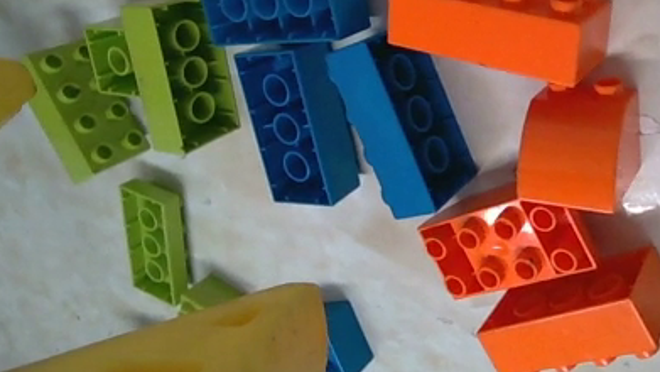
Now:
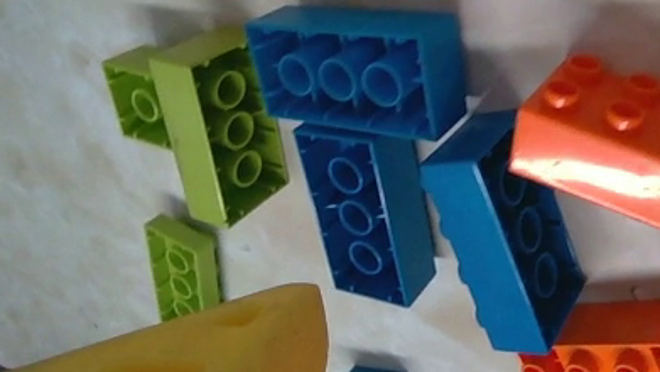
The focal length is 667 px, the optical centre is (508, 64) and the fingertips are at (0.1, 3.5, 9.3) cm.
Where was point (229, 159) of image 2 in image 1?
[185, 95]
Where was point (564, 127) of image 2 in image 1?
out of view
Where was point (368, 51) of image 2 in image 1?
out of view
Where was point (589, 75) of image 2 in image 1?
out of view
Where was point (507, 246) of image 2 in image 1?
[399, 124]
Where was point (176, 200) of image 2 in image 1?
[148, 165]
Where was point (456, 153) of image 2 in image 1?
[354, 44]
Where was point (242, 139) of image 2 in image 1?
[197, 80]
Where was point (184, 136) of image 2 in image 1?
[147, 73]
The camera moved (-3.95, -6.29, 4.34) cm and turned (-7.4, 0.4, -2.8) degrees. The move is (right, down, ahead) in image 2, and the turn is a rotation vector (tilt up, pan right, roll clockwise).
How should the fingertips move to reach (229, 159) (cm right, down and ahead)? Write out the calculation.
Same point in image 1: (185, 95)
Lens distortion: small
Corrected for the turn = (185, 95) rotated by (7.4, -0.4, 2.8) degrees = (179, -7)
Shift in y = -7 - 159 = -166 px
Pixels from centre = -7 - 64 = -71 px
Depth = (focal length * move down - pixels from centre * move ahead) / shift = (667 * (-6.29) - (-71) * 4.34) / (-166) = (-4195.43 - (-308.14)) / (-166) = -3887.29 / (-166) = 23.4 cm
Right of the camera = (x - centre x) * depth / focal length = (229 - 508) * 23.4 / 667 = -9.8 cm
Down from the camera = (y - centre y) * depth / focal length = (159 - 64) * 23.4 / 667 = 3.3 cm
Offset = (right, down, depth) - fingertips = (-9.8, 3.3, 23.4) - (0.1, 3.5, 9.3) = (-9.9, -0.2, 14.1) cm
Between the fingers? no
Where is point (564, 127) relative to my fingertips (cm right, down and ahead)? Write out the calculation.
Same point in image 1: out of view, so can't triangulate
Depth ≈ 15.5 cm
Right of the camera = (x - centre x) * depth / focal length = (564 - 508) * 15.5 / 667 = 1.3 cm
Down from the camera = (y - centre y) * depth / focal length = (127 - 64) * 15.5 / 667 = 1.5 cm
Offset = (right, down, depth) - fingertips = (1.3, 1.5, 15.5) - (0.1, 3.5, 9.3) = (1.2, -2.0, 6.2) cm
Between the fingers? no
